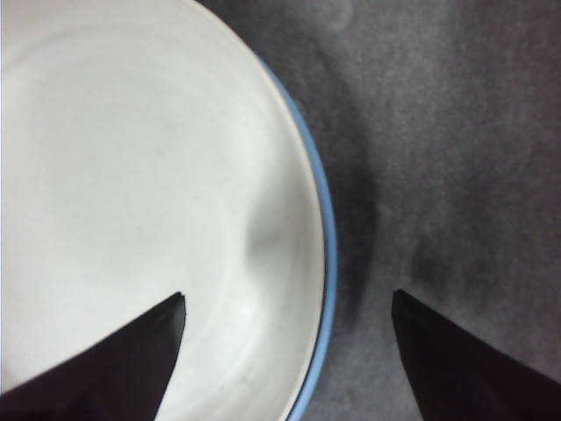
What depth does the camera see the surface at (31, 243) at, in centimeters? 19.1
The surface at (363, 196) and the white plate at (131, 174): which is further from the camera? white plate at (131, 174)
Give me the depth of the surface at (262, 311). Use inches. 6.0
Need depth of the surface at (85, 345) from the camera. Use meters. 0.183
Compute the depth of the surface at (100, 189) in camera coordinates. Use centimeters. 18.3
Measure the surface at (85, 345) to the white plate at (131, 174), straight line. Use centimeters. 8.1
